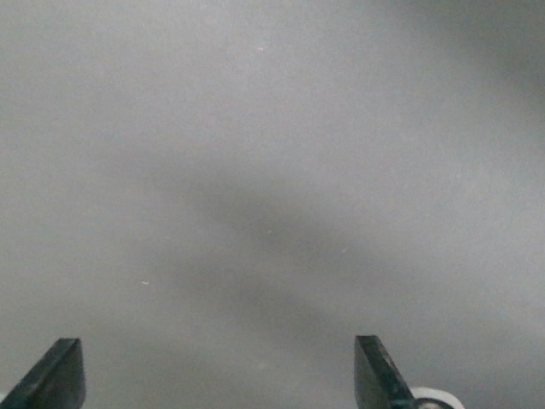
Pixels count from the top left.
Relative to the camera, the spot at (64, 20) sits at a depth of 0.41 m.
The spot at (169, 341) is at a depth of 0.51 m.
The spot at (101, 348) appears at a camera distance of 0.51 m.
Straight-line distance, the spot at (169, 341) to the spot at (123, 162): 0.20 m.
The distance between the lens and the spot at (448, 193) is 0.48 m.
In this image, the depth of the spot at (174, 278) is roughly 0.49 m.
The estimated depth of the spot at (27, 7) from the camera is 0.41 m.
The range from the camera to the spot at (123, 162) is 0.45 m.
